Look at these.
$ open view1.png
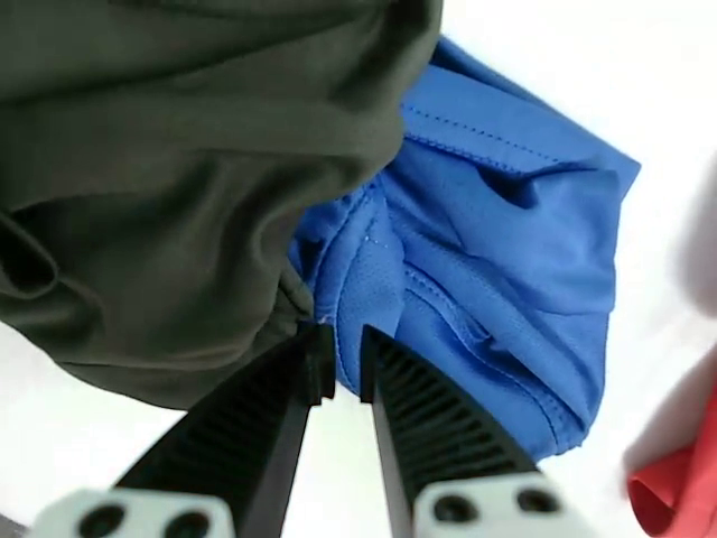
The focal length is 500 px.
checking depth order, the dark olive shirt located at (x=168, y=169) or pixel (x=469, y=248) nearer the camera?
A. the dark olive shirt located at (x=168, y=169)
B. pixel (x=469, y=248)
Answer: A
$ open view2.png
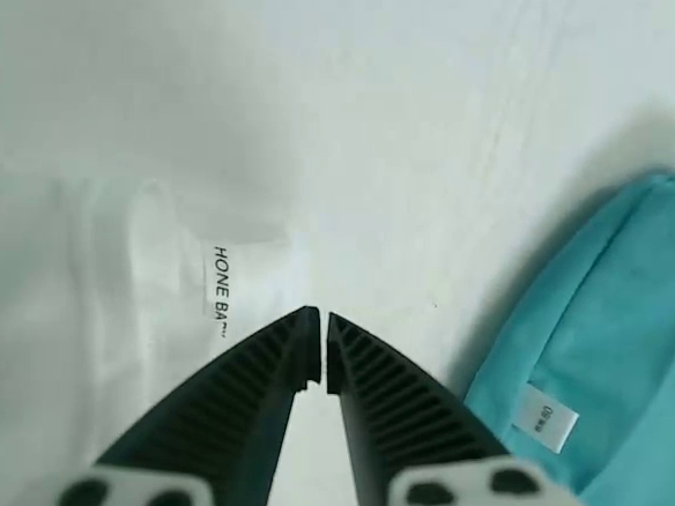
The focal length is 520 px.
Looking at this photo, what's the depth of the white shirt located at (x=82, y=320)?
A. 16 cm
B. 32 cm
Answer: A
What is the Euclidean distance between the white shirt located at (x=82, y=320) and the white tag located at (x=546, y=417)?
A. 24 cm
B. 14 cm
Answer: B
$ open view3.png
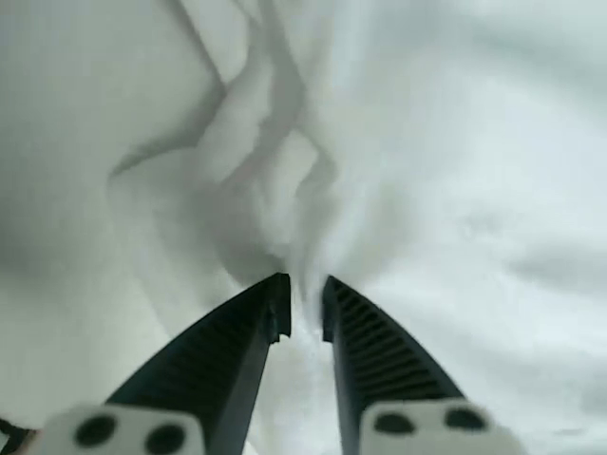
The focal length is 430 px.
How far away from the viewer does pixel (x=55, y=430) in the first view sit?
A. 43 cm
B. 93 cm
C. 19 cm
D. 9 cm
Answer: C
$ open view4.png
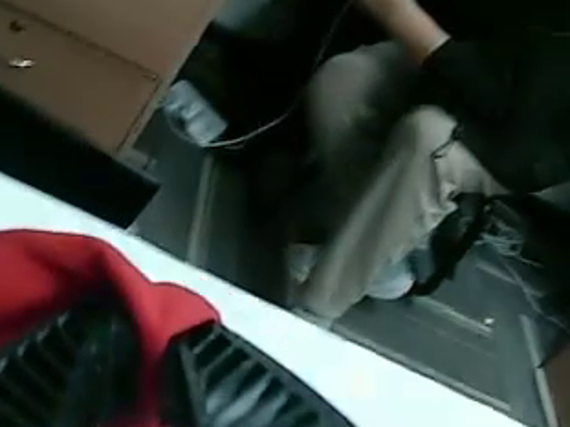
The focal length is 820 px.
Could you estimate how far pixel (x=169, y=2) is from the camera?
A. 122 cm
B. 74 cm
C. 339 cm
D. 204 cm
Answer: A
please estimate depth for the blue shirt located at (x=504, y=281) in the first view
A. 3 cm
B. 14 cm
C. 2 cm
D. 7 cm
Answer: B
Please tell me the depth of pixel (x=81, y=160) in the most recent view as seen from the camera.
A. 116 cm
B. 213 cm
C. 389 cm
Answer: A
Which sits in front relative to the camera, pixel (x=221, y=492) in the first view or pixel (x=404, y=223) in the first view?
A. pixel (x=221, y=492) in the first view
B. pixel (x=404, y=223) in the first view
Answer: A
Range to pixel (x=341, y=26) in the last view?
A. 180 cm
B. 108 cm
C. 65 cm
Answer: A
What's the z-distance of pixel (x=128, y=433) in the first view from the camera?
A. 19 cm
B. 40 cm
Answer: A
